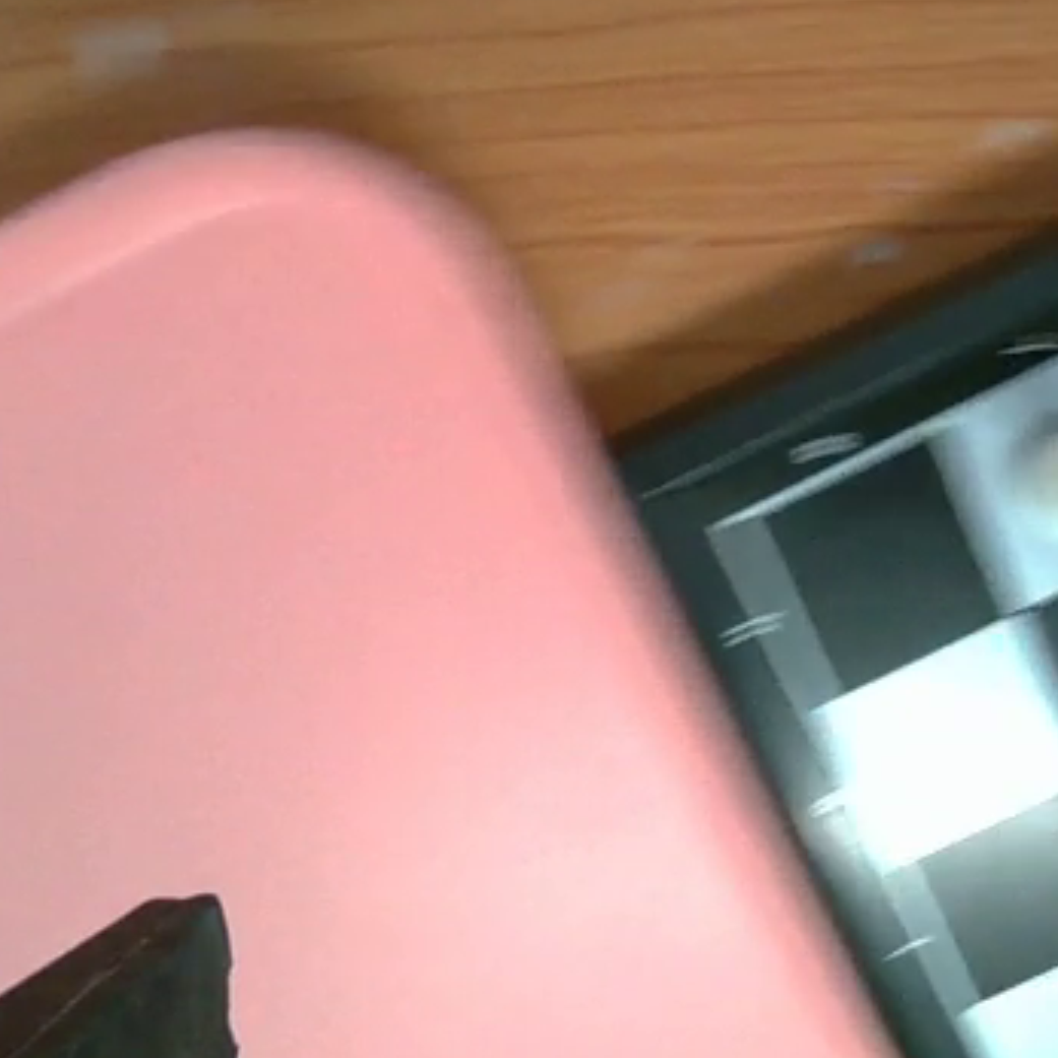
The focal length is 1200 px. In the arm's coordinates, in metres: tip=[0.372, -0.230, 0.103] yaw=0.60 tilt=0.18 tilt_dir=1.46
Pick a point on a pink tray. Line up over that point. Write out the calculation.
Pink tray: at (178, 544)
Spot straight below the gripper: (589, 600)
Gap right in the picture ≈ -0.060 m
Gap up in the picture ≈ 0.010 m
Picture right, in the arm's axes = (cos(yaw), sin(yaw)) = (cos(0.60), sin(0.60)) = (0.825, 0.565)
Picture up, in the arm's axes = (-sin(yaw), cos(yaw)) = (-0.565, 0.825)
Move = gap right * picture right + gap up * picture up = -0.060 * (0.825, 0.565) + 0.010 * (-0.565, 0.825) = (-0.055, -0.026) m
Goal = tip + move = (0.372, -0.230) + (-0.055, -0.026) = (0.317, -0.256) m
Length of the move = sqrt((-0.055)^2 + (-0.026)^2) = 0.061 m
Lined up to begin with (within 0.02 m)? 0.061 >= 0.02, so no
